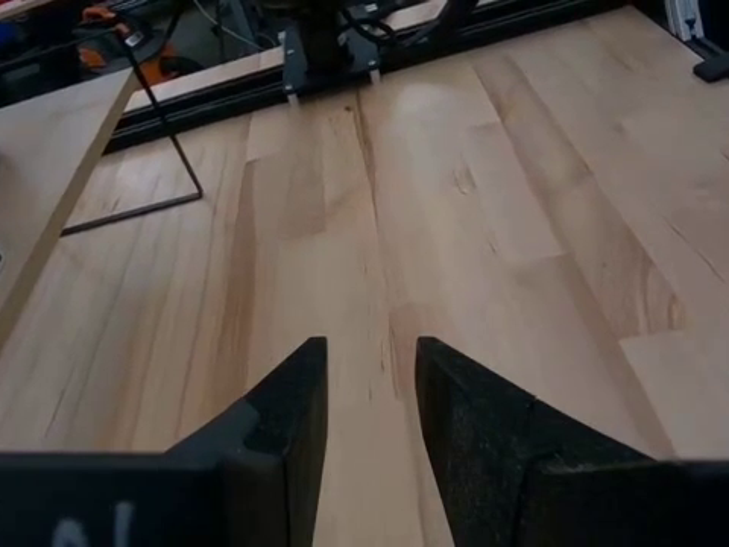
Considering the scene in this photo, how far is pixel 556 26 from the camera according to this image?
60.0 centimetres

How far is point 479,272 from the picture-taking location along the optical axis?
0.376 metres

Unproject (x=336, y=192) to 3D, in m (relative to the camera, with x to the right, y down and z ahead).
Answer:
(-0.029, -0.079, 0.481)

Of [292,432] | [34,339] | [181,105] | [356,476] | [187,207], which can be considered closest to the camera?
[292,432]

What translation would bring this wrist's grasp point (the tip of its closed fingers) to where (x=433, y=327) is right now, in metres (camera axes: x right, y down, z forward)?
(0.045, 0.018, 0.242)

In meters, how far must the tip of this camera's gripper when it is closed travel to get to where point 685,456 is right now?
0.236

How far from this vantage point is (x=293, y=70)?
629mm

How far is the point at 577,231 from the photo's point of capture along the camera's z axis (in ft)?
1.251

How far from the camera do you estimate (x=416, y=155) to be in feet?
1.612

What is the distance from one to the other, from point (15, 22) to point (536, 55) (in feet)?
9.920

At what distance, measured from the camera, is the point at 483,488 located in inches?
2.83

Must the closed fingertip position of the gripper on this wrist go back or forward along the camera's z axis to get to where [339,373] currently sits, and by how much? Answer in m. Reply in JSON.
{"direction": "forward", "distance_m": 0.233}

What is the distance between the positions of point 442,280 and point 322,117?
0.299 meters

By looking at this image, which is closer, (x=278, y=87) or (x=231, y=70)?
(x=278, y=87)

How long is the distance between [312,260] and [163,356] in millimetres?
145

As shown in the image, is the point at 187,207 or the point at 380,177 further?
the point at 187,207

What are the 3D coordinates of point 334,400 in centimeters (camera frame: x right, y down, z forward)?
(-2.1, 8.5, 32.8)

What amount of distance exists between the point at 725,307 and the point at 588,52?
1.146 ft

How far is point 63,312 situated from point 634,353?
0.476 m

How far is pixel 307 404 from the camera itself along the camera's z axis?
0.240 feet

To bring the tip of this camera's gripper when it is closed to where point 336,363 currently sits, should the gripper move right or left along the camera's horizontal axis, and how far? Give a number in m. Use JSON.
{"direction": "left", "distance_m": 0.024}

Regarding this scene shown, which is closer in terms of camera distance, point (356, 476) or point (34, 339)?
point (356, 476)

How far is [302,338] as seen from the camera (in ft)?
1.215

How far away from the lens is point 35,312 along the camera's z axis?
1.517ft

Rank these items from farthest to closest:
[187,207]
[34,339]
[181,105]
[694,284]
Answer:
[181,105] > [187,207] > [34,339] > [694,284]

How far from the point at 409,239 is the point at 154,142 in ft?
1.389

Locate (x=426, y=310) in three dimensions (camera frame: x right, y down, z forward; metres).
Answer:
(0.044, 0.027, 0.362)
